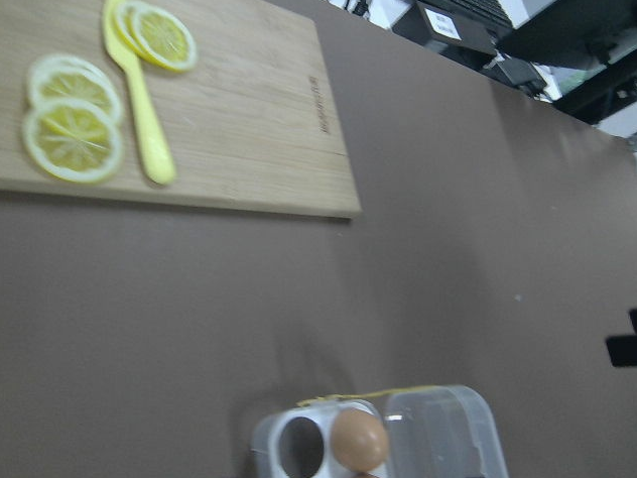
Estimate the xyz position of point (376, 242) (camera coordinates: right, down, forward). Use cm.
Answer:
(6.1, 0.4, 49.5)

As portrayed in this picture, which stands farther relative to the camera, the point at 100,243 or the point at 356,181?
the point at 356,181

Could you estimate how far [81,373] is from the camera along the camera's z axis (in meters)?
0.292

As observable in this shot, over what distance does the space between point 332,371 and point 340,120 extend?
0.281 meters

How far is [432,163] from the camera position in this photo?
24.12 inches

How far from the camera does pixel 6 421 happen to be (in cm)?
26.2

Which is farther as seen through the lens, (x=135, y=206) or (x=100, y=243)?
(x=135, y=206)

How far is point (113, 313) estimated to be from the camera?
317 mm

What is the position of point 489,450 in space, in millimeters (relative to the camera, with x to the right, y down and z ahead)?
(102, 126, 279)

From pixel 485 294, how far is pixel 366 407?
27.6cm

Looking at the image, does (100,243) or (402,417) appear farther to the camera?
(402,417)

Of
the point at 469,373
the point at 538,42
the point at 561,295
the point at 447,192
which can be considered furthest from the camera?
the point at 538,42

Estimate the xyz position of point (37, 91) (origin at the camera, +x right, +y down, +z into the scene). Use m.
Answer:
(-0.188, -0.099, 0.313)

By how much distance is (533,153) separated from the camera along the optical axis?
2.649 feet

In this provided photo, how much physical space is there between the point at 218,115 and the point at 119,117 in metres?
0.090

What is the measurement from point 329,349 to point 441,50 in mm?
696

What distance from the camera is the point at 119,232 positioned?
0.339 metres

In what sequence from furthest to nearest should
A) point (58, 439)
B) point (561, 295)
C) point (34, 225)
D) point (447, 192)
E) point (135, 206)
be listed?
point (561, 295) → point (447, 192) → point (135, 206) → point (34, 225) → point (58, 439)

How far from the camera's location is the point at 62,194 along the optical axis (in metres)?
0.320

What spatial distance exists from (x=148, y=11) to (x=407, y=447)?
409 millimetres

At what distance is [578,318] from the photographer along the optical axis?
68.8cm

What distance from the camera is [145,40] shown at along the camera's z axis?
1.237 feet

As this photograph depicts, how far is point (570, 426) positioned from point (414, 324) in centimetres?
27.6
